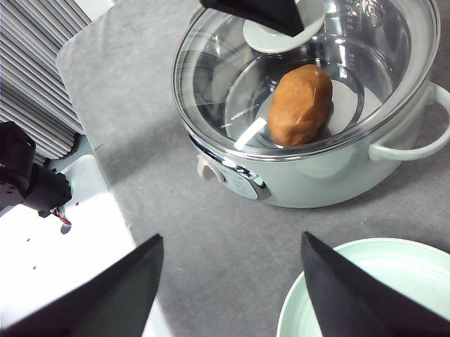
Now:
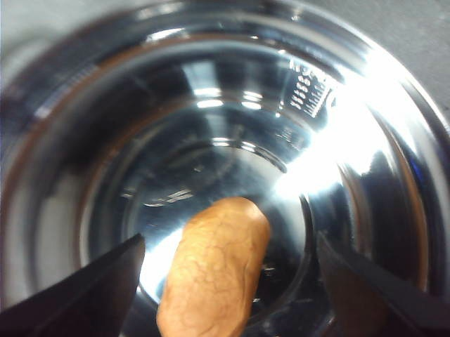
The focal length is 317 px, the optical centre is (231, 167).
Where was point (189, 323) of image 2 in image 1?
[284, 108]
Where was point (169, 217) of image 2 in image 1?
hidden
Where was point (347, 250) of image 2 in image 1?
on the gripper
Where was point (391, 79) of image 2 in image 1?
out of view
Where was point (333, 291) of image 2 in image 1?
on the gripper
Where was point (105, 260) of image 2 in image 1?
on the gripper
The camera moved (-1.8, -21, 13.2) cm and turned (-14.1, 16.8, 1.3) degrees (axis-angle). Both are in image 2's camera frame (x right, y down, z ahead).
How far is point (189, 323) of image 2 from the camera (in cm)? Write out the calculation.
Same point in image 1: (284, 108)
Lens distortion: small
Without the rotation = (284, 108) rotated by (14.1, -16.8, -1.3) degrees = (188, 21)
Disparity in y = 21 - 323 = -302 px
Pixels from centre = 21 - 167 = -146 px
Depth = (focal length * move down - pixels from centre * move ahead) / disparity = (317 * (-21) - (-146) * 13.2) / (-302) = (-6657 - (-1927.2)) / (-302) = -4729.8 / (-302) = 15.7 cm
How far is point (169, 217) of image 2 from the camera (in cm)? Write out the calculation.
Same point in image 1: hidden, so can't triangulate
Depth ~ 24.4 cm
